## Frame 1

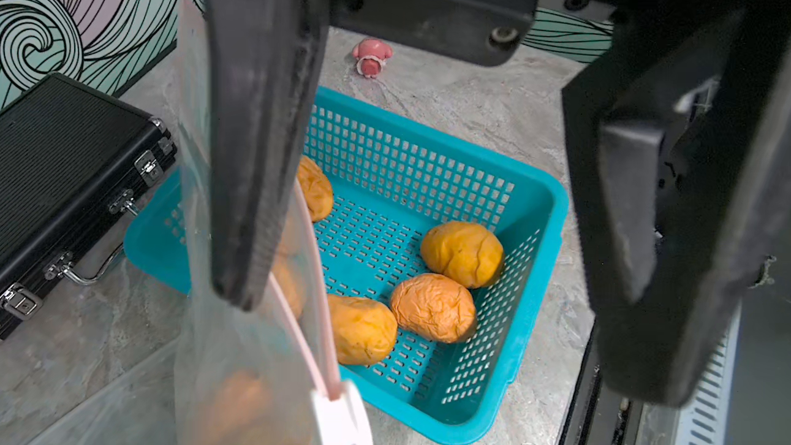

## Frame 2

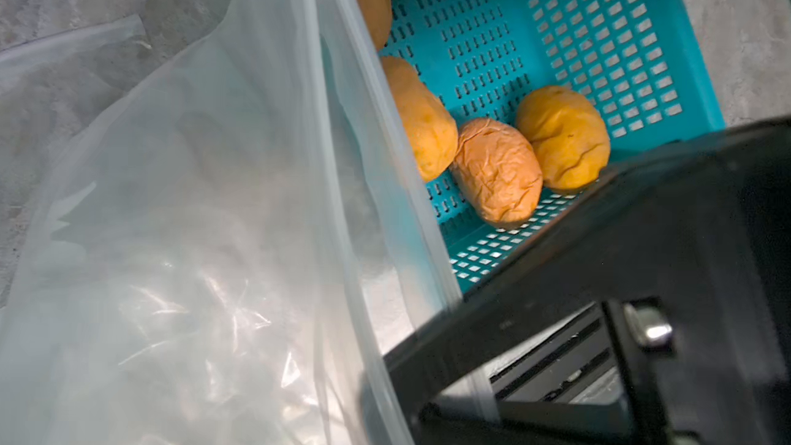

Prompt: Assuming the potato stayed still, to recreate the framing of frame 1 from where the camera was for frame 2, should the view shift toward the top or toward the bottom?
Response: toward the top

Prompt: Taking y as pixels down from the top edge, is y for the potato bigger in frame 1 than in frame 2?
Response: yes

